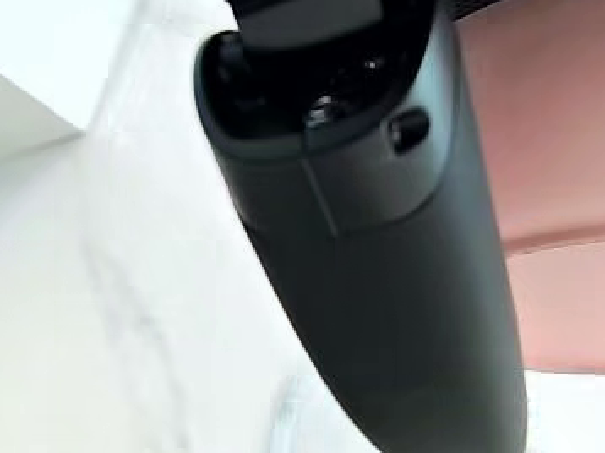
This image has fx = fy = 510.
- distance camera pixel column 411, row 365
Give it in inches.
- About 2.9 inches
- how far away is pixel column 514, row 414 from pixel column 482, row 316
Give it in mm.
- About 28 millimeters
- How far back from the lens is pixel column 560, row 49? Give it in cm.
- About 7.6 centimeters
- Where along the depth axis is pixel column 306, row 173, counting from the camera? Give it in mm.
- About 53 millimeters
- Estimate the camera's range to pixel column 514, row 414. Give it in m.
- About 0.086 meters
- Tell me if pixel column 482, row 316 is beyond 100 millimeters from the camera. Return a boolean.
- False
